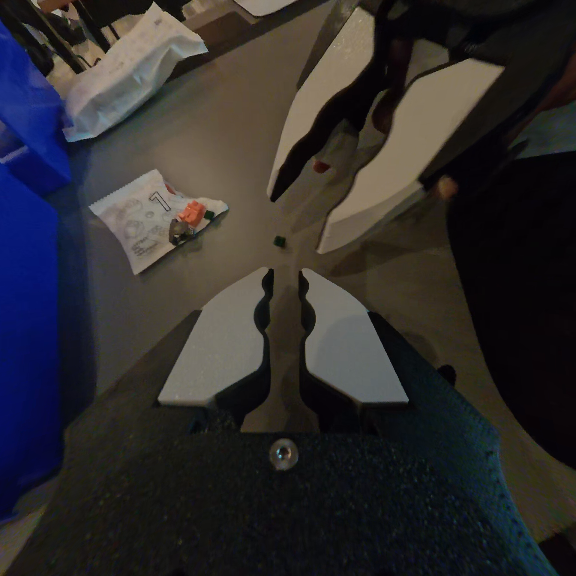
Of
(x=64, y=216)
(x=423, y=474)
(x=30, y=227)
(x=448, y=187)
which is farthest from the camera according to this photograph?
(x=64, y=216)

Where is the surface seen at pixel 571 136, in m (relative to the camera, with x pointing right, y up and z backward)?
(0.211, 0.113, -0.180)

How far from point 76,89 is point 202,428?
50.6cm

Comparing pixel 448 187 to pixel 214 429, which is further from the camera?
pixel 448 187

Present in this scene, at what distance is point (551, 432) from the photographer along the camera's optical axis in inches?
4.21

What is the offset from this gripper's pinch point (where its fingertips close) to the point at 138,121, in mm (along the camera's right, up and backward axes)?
(-201, 216, -183)

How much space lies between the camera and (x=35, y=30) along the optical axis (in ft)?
4.391

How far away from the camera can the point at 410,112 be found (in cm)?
9.8

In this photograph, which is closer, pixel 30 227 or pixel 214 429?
pixel 214 429

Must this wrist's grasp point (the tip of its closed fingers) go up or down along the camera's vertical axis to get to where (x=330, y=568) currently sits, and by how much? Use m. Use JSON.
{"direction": "down", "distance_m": 0.051}

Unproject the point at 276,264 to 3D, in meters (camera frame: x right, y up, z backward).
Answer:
(-0.009, 0.018, -0.188)

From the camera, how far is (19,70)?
1.000ft

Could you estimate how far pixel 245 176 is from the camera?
238 millimetres

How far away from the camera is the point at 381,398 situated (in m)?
0.064

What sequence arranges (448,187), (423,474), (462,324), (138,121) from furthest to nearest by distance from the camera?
(138,121), (462,324), (448,187), (423,474)

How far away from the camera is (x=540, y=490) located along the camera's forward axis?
109 millimetres

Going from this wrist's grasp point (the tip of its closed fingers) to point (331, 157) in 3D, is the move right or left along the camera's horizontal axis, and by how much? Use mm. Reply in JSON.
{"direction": "right", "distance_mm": 29}

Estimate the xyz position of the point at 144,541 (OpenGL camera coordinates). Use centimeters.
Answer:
(-2.3, -4.0, -3.8)

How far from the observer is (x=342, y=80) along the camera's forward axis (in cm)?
11.5

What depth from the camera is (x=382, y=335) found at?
8.4cm

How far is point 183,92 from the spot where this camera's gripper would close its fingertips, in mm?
355

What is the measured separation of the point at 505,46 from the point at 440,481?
13.1cm

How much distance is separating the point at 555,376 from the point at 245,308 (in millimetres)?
144

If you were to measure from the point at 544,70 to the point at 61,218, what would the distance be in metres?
0.387

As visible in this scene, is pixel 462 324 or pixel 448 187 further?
pixel 462 324

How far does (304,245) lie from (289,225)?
2.5 cm

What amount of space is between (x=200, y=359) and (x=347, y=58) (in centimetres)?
14.5
